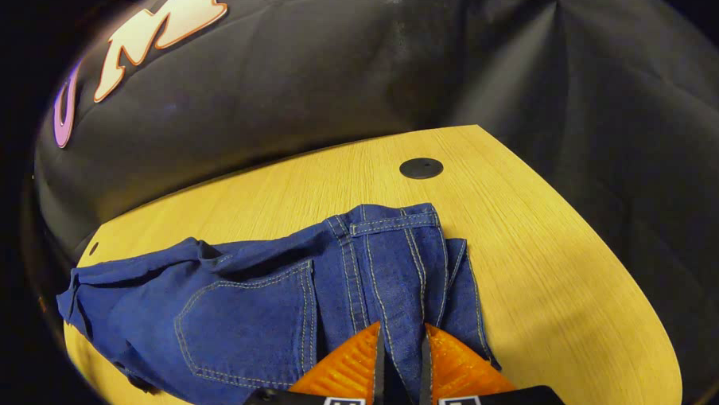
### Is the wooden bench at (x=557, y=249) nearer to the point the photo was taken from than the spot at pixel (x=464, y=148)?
yes

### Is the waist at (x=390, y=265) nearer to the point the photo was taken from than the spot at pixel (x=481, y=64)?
yes

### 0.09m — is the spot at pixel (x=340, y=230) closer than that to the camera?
no

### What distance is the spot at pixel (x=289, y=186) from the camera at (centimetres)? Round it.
About 36cm from the camera.

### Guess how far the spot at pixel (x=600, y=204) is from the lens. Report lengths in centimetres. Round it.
About 42cm.

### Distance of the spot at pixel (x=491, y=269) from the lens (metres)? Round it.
Around 0.17m.

